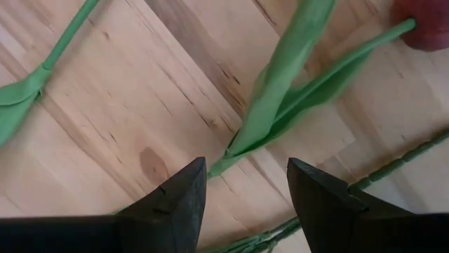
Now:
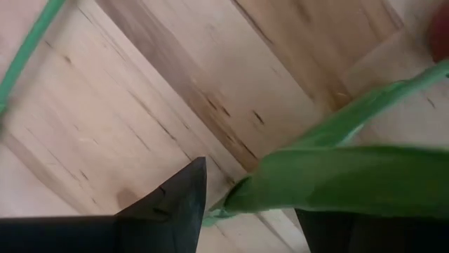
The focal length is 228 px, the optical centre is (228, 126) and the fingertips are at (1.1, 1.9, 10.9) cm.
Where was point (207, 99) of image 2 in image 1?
[222, 69]
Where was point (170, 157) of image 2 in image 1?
[188, 121]
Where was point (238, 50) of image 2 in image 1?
[249, 30]
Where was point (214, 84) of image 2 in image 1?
[228, 58]
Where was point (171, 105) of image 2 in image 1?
[192, 75]
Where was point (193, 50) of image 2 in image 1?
[212, 29]
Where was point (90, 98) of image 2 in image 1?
[124, 68]
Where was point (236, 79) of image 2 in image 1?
[245, 54]
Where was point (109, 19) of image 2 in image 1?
[145, 2]
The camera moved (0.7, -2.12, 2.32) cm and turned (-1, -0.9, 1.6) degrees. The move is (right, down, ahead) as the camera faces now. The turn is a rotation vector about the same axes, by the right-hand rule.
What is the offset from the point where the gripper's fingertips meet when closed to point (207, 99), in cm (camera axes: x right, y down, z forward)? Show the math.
Match in image 1: (222, 69)
Lens distortion: small
Corrected for the turn = (222, 69) rotated by (1, 0.9, -1.6) degrees = (224, 65)
Shift in y = 65 - 99 = -34 px
Pixels from centre = 65 - 126 = -61 px
Depth = (focal length × move down - pixels from centre × move ahead) / shift = (228 × (-2.12) - (-61) × 2.32) / (-34) = (-483.36 - (-141.52)) / (-34) = -341.84 / (-34) = 10.1 cm
Right of the camera = (x - centre x) × depth / focal length = (207 - 228) × 10.1 / 228 = -0.9 cm
Down from the camera = (y - centre y) × depth / focal length = (99 - 126) × 10.1 / 228 = -1.2 cm
From the fingertips = (right, down, depth) - fingertips = (-0.9, -1.2, 10.1) - (1.1, 1.9, 10.9) = (-2.0, -3.1, -0.8) cm
Between the fingers? no
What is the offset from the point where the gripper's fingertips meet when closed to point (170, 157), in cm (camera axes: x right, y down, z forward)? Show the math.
Match in image 1: (188, 121)
Lens distortion: small
Corrected for the turn = (188, 121) rotated by (1, 0.9, -1.6) degrees = (191, 118)
Shift in y = 118 - 157 = -39 px
Pixels from centre = 118 - 126 = -8 px
Depth = (focal length × move down - pixels from centre × move ahead) / shift = (228 × (-2.12) - (-8) × 2.32) / (-39) = (-483.36 - (-18.56)) / (-39) = -464.8 / (-39) = 11.9 cm
Right of the camera = (x - centre x) × depth / focal length = (170 - 228) × 11.9 / 228 = -3.0 cm
Down from the camera = (y - centre y) × depth / focal length = (157 - 126) × 11.9 / 228 = 1.6 cm
From the fingertips = (right, down, depth) - fingertips = (-3.0, 1.6, 11.9) - (1.1, 1.9, 10.9) = (-4.1, -0.3, 1.0) cm
Between the fingers? maybe
